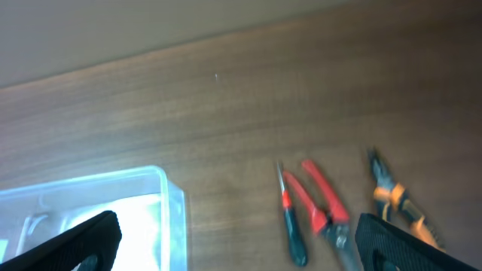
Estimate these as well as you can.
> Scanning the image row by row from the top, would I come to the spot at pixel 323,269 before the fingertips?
no
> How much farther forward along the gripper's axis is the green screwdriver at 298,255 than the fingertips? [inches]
about 6.0 in
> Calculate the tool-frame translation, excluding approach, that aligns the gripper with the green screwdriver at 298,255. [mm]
right: 77 mm / down: 205 mm
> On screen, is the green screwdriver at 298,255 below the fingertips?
yes
